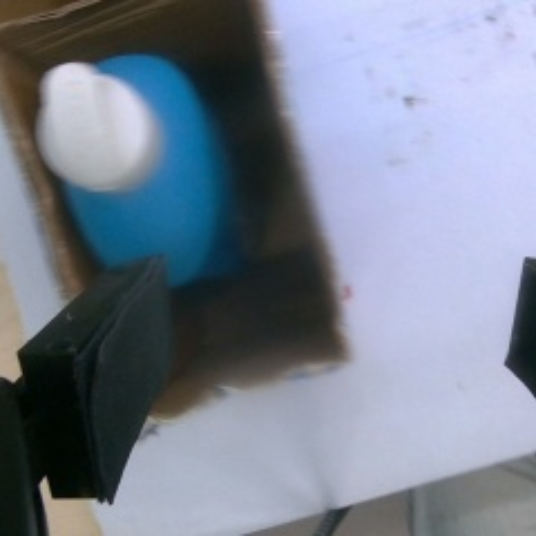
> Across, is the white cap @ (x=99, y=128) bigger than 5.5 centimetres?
No
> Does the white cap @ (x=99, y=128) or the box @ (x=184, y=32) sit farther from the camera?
The box
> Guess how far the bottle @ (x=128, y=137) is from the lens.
13.9 centimetres
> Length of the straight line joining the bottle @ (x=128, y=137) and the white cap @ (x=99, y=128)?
0.8 centimetres
